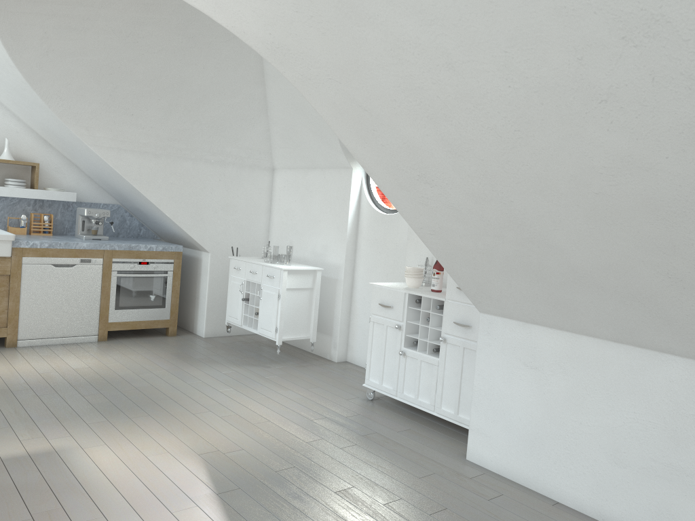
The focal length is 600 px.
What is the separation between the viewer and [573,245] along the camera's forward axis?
2500 mm

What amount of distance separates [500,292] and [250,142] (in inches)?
148

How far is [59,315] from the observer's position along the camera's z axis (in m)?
5.61

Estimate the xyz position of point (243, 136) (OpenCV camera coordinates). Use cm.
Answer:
(-105, -108, 613)

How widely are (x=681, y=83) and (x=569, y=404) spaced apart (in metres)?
2.06

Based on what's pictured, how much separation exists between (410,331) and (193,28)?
2886 mm

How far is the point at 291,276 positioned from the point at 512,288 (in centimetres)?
275

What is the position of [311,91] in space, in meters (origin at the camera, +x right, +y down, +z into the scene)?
(-0.16, -0.66, 2.64)

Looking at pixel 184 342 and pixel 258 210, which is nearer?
pixel 184 342

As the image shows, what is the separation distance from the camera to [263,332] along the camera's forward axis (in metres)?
5.61

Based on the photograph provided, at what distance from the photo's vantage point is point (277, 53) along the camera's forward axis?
2528 mm

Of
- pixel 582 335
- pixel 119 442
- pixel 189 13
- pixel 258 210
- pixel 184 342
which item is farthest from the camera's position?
pixel 258 210

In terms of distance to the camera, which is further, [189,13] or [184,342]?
[184,342]

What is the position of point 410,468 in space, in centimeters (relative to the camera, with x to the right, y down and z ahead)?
(37, 131, 348)

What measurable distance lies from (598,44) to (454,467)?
8.74 ft

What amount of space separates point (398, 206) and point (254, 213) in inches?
150

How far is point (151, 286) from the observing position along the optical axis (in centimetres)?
615

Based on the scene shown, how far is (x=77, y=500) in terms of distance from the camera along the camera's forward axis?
2.81 m

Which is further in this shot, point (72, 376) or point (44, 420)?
point (72, 376)

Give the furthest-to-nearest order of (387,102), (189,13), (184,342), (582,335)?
(184,342) → (189,13) → (582,335) → (387,102)

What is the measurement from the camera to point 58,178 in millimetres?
6383

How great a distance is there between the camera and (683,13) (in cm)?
143

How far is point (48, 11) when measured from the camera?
4146 mm
